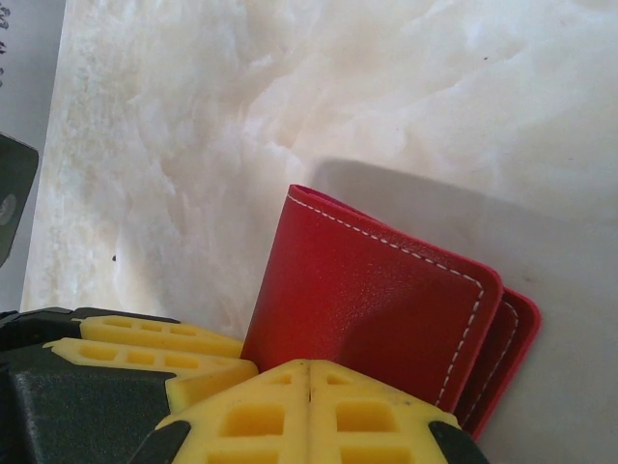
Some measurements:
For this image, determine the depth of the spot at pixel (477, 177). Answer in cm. Approx. 9.5 cm.
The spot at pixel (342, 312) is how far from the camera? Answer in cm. Approx. 9.8 cm.
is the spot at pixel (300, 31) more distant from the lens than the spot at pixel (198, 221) No.
